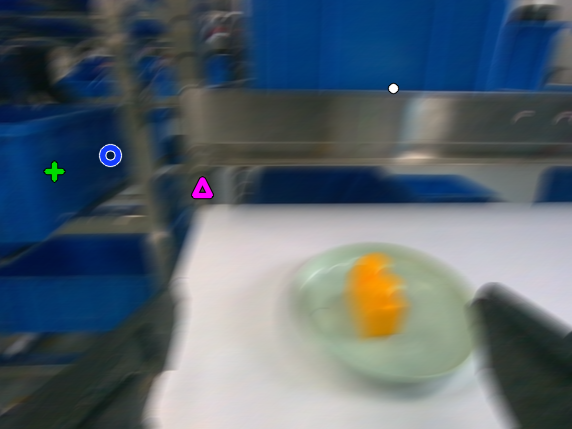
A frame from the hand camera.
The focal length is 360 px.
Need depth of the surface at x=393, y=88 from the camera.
Looks like 46.9 cm.
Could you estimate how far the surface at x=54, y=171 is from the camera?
It's 57.4 cm away.
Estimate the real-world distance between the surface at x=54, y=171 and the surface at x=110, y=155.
I'd say 22.4 cm.
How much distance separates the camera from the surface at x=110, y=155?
Roughly 78.8 cm from the viewpoint.
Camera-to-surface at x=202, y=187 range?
The depth is 66.5 cm.
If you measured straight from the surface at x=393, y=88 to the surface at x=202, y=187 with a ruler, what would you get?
Estimated: 37.3 cm.
